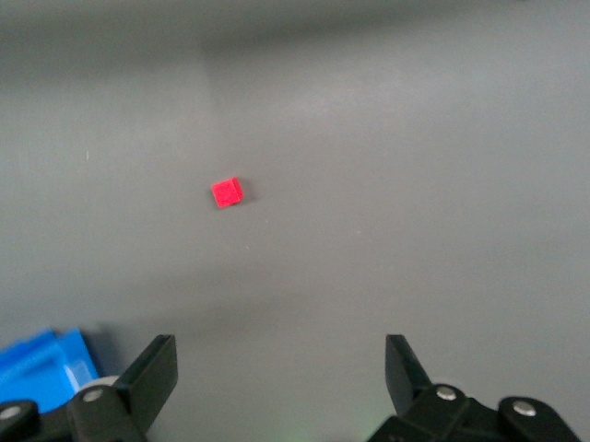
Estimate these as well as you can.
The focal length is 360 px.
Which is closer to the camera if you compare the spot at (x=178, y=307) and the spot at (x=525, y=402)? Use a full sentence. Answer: When the spot at (x=178, y=307) and the spot at (x=525, y=402) are compared by distance to the camera, the closer is the spot at (x=525, y=402).
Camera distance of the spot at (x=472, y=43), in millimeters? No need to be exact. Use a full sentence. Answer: The spot at (x=472, y=43) has a depth from the camera of 554 mm.
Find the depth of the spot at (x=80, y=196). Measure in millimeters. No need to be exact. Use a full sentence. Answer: From the look of it, the spot at (x=80, y=196) is 576 mm from the camera.
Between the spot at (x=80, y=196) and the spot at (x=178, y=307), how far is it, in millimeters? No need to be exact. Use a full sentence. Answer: Going straight from the spot at (x=178, y=307) to the spot at (x=80, y=196) covers 243 mm.
